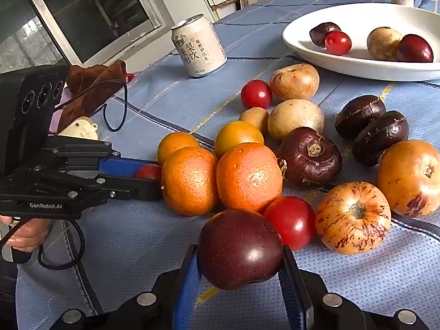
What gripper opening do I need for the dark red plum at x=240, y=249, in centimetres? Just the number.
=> 3.7
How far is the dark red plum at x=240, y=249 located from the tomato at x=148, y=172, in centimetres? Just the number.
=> 13.0
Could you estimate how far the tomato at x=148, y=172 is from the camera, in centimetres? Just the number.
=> 20.0
